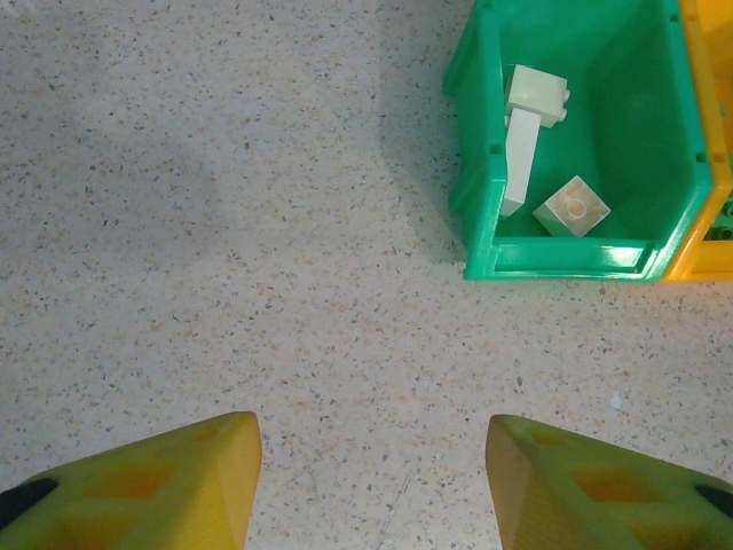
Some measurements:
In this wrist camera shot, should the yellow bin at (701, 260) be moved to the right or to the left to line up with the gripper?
left
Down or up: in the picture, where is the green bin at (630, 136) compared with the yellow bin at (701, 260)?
up
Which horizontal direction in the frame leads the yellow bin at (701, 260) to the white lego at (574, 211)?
left
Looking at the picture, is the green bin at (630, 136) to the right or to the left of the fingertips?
right
